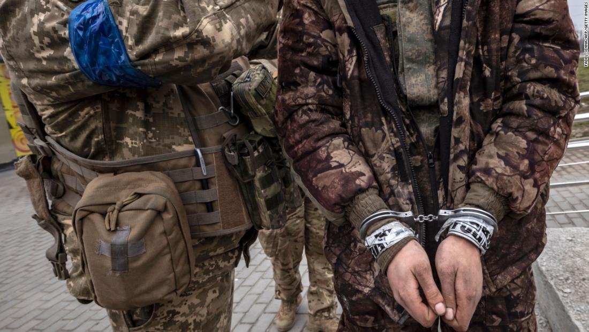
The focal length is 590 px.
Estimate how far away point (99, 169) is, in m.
1.058
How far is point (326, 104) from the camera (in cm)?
95.5
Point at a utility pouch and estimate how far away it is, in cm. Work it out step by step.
Pixel: (134, 240)
Edge pixels: (122, 172), (145, 304)
Span in the image = √((145 − 122)² + (304 − 172)²) = 134 px
Actual span ≈ 22.7 cm
Depth = focal length × actual span ÷ span in the image = 590 × 22.7 ÷ 134 = 99.9 cm
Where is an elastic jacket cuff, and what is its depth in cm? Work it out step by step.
Pixel: (487, 200)
Edge pixels: (468, 190), (508, 212)
Span in the image = √((508 − 468)² + (212 − 190)²) = 46 px
Actual span ≈ 6.6 cm
Depth = focal length × actual span ÷ span in the image = 590 × 6.6 ÷ 46 = 84.7 cm
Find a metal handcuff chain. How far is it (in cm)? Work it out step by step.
Pixel: (452, 220)
Edge pixels: (360, 231), (496, 223)
Span in the image = √((496 − 360)² + (231 − 223)²) = 136 px
Actual span ≈ 19.6 cm
Depth = focal length × actual span ÷ span in the image = 590 × 19.6 ÷ 136 = 85.0 cm
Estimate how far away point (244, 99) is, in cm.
113.0
